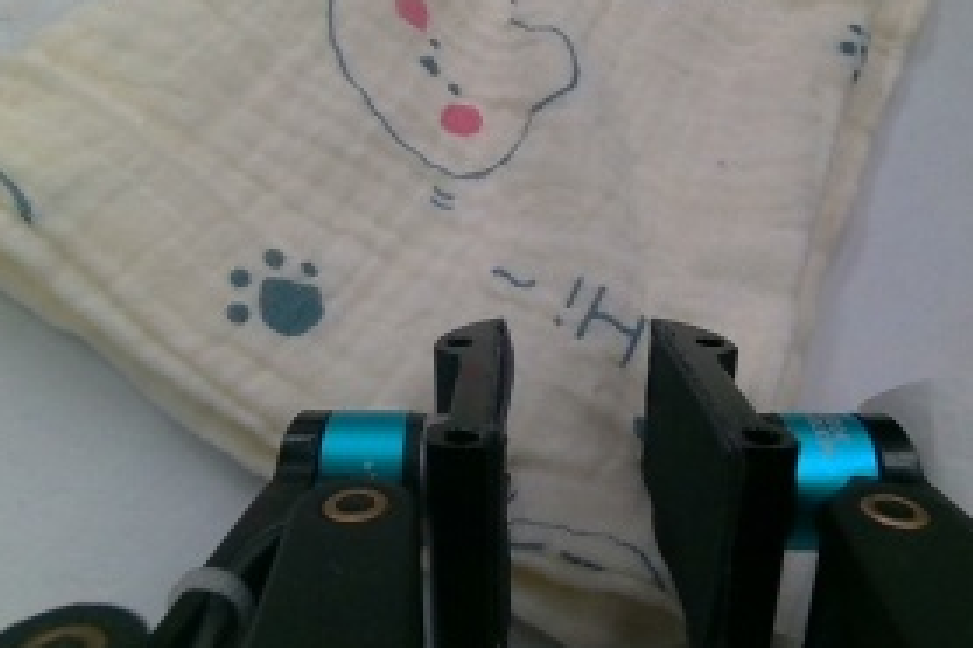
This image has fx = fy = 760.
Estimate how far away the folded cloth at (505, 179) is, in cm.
13.3
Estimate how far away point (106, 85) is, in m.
0.126
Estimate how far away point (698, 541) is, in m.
0.079
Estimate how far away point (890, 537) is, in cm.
6.5
